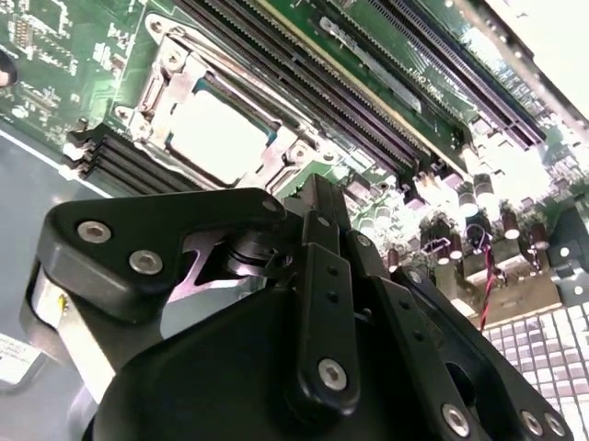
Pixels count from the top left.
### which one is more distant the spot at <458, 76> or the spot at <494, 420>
spot at <458, 76>

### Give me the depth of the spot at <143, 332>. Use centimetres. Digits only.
7.4

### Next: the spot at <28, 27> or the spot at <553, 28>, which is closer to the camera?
spot at <553, 28>

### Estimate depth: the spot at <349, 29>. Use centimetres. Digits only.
13.3

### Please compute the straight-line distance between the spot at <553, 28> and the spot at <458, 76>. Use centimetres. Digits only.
7.0

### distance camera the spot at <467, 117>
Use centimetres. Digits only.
15.1

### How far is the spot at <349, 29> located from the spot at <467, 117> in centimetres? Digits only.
6.1

